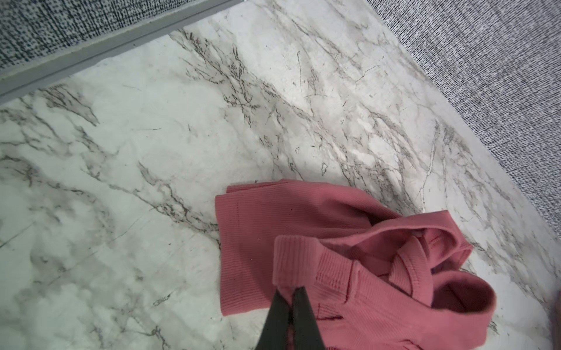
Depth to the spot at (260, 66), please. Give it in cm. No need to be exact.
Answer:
Around 23 centimeters.
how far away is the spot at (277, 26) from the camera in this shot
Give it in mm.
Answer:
Around 262 millimeters.
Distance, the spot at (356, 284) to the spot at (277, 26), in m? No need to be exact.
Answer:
Around 0.30 meters.
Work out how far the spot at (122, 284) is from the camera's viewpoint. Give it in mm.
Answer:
Around 134 millimeters.
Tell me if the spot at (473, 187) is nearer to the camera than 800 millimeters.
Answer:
Yes.
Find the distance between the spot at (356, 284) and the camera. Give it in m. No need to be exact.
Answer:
Around 0.11 meters.
